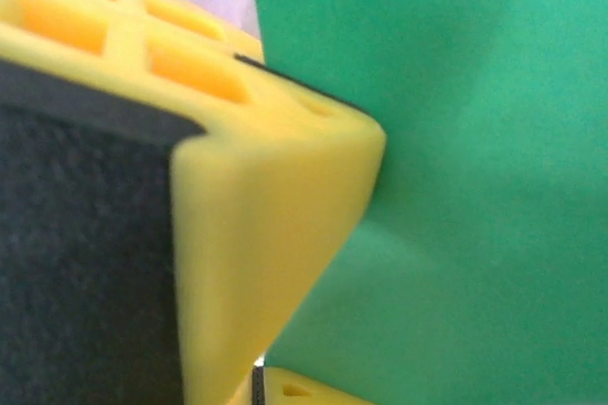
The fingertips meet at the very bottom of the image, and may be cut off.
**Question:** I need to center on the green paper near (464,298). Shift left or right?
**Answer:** Easy: right.

